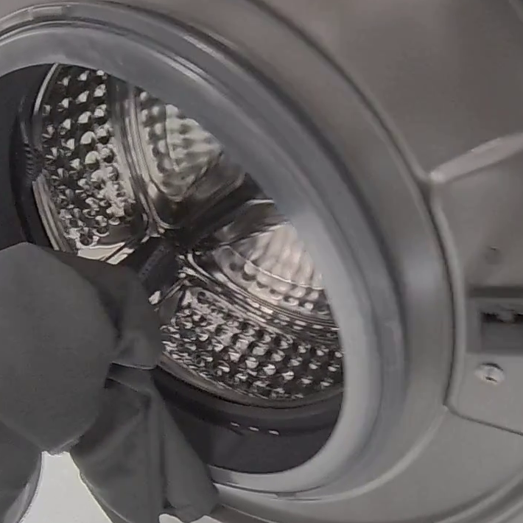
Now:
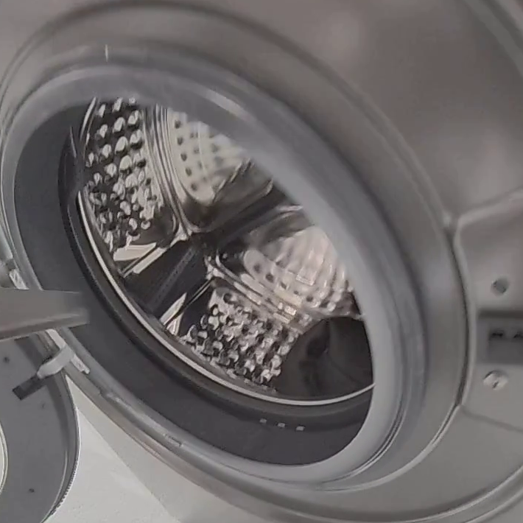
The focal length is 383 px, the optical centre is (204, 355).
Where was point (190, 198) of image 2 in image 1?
[161, 194]
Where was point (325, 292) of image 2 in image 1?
[303, 290]
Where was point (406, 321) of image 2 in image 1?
[382, 304]
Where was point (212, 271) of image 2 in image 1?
[185, 269]
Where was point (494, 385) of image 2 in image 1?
[489, 379]
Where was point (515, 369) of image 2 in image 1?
[513, 359]
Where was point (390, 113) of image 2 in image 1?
[349, 45]
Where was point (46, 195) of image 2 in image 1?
out of view
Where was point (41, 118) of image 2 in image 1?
out of view
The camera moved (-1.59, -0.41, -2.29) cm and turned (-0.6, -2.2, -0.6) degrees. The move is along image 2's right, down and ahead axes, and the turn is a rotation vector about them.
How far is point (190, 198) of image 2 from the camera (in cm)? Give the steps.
In image 1: (161, 194)
Lens distortion: too large to triangulate
Estimated depth ≈ 55.7 cm
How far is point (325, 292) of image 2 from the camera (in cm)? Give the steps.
In image 1: (303, 290)
Lens distortion: small
Without the rotation = (303, 290) rotated by (0.6, 2.2, 0.6) degrees = (320, 286)
Disparity in y = 286 − 292 = -6 px, too small to triangulate
Estimated depth ≈ 52.4 cm
